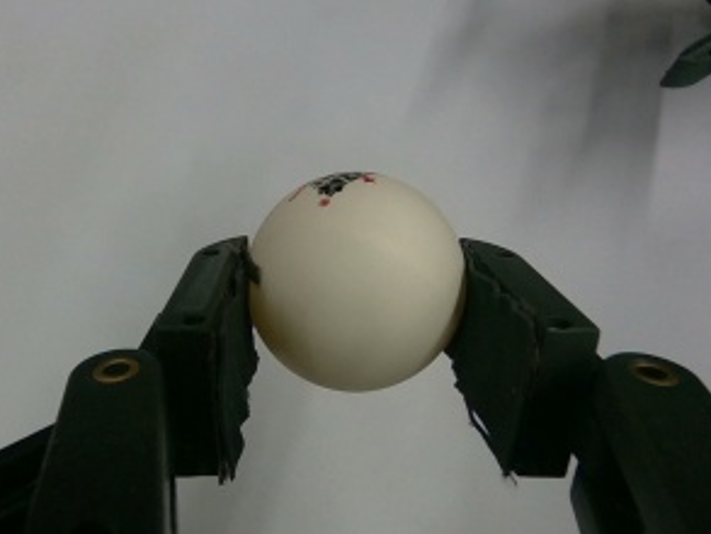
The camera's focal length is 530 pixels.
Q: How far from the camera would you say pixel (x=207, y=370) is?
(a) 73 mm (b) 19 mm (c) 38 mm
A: (a)
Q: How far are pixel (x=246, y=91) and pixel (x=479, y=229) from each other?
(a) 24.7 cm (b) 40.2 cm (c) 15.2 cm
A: (c)
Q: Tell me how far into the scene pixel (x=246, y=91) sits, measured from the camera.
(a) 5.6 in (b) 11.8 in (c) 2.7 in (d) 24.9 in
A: (b)
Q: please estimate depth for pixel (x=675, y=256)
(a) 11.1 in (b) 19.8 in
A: (a)
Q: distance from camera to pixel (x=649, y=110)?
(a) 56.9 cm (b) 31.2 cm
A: (b)
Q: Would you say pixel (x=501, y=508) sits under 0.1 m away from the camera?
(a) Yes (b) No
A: (b)
